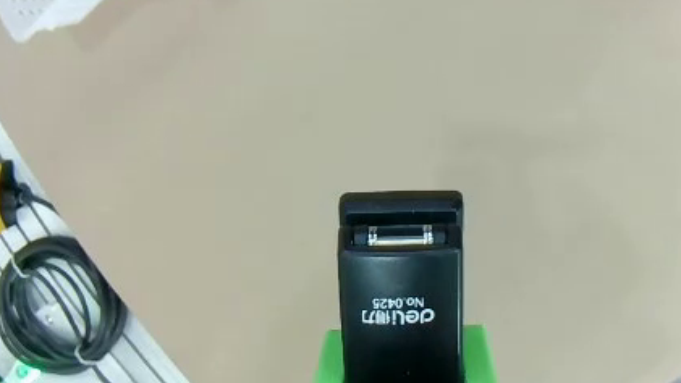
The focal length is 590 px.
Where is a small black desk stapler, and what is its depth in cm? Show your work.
Location: (400, 336)
Opposite edges: (344, 375), (465, 372)
Apparent span = sqrt((465 - 344)^2 + (375 - 372)^2) = 121 px
Actual span: about 2.6 cm
Distance = focal length * actual span / apparent span = 590 * 2.6 / 121 = 12.7 cm
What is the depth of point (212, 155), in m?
0.390
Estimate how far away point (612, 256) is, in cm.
41.1
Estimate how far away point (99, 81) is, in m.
0.375
